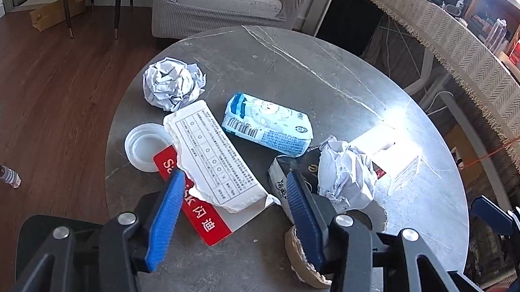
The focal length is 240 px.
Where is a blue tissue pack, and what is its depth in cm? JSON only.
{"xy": [275, 126], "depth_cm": 18.8}
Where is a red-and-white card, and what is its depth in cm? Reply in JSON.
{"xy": [212, 222], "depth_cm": 13.8}
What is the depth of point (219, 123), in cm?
21.7
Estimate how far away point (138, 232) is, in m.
0.071
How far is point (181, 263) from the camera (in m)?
0.127
